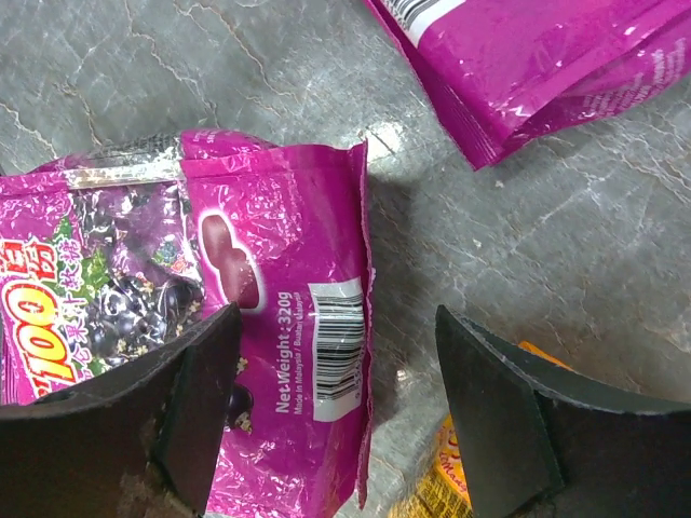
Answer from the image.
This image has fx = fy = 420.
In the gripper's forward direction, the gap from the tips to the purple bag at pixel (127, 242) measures 28 millimetres.
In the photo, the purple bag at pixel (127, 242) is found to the left of the gripper.
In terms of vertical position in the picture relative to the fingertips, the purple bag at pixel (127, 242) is further up.
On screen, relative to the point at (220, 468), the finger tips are higher.
